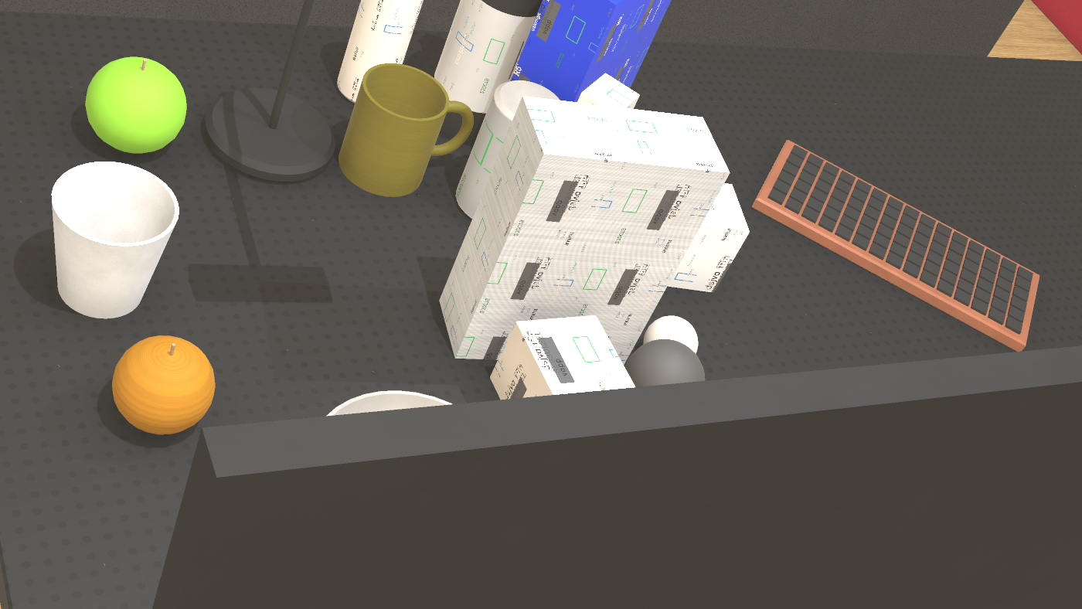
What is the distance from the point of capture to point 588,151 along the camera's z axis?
3.406ft

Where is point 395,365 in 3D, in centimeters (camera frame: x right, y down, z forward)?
(-11.5, 4.8, 113.6)

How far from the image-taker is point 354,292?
1.178m

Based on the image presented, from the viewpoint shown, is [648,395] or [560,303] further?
[560,303]

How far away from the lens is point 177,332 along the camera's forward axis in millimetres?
1085

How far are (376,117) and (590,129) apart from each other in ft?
0.794

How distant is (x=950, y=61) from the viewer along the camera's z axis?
5.984 ft

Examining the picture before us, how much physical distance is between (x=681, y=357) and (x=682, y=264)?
0.167 metres

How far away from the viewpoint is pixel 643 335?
4.133 ft

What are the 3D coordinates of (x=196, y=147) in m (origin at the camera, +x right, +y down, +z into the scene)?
(-0.295, -0.135, 1.238)

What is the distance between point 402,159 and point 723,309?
12.76 inches

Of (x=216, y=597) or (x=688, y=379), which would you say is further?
(x=688, y=379)

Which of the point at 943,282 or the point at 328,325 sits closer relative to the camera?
the point at 328,325

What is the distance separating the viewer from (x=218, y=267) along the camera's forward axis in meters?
1.147

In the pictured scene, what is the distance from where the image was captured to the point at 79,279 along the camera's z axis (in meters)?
1.037

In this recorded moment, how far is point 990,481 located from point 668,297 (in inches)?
25.07

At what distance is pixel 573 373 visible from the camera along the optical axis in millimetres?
1096
